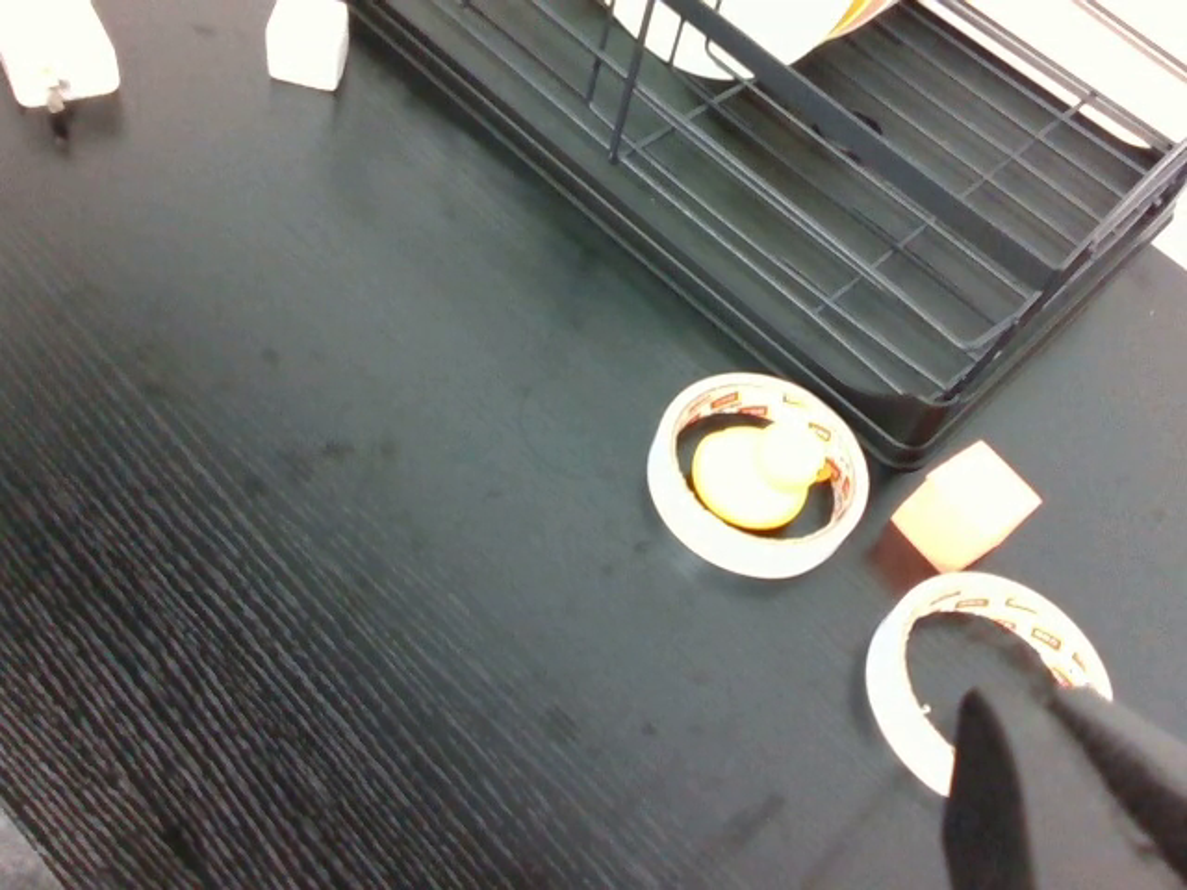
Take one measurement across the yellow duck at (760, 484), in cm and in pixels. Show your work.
Real size ~ 4.6 cm
Endpoints: (753, 426), (767, 529)
Size in the image = sqrt((767 - 753)**2 + (529 - 426)**2) = 104 px
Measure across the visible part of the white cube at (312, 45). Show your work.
Real size ~ 3.9 cm
Endpoints: (268, 45), (347, 45)
Size in the image = 347 - 268 = 79 px
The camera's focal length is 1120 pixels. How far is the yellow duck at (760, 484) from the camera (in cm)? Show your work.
Distance from the camera = focal length * real size / size in the image = 1120 * 4.6 / 104 = 49.5 cm
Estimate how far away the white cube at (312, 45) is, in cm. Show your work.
Distance from the camera = focal length * real size / size in the image = 1120 * 3.9 / 79 = 55.3 cm
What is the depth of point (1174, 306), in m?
0.63
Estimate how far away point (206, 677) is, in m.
0.41
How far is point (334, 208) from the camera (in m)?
0.53
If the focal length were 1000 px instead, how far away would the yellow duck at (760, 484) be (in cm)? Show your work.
Distance from the camera = focal length * real size / size in the image = 1000 * 4.6 / 104 = 44.2 cm
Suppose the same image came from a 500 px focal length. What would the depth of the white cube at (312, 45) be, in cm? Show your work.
Distance from the camera = focal length * real size / size in the image = 500 * 3.9 / 79 = 24.7 cm
